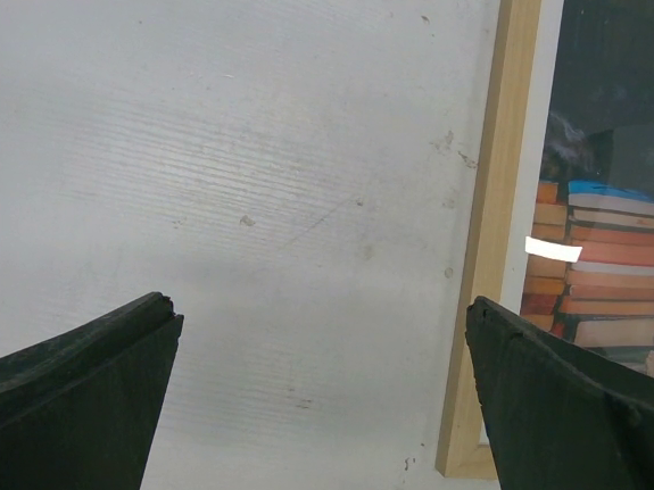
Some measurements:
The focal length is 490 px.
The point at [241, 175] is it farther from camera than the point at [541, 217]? no
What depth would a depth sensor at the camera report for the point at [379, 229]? It's 0.317 m away.
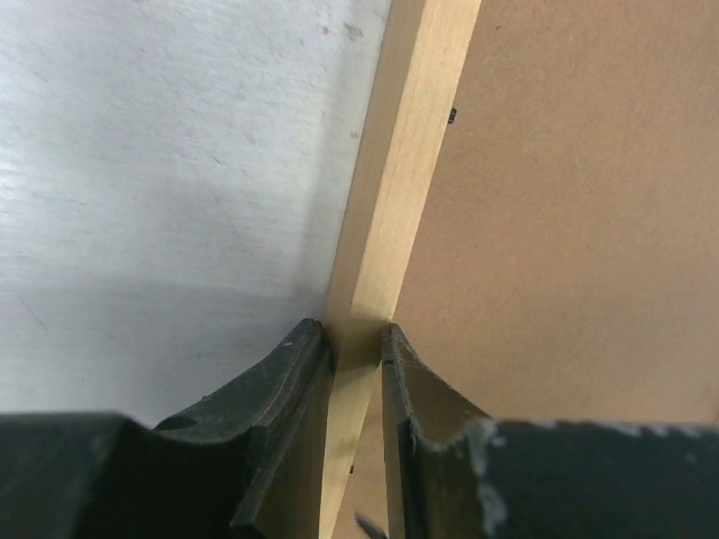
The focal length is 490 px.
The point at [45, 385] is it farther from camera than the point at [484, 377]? no
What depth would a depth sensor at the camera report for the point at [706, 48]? It's 0.172 m away.
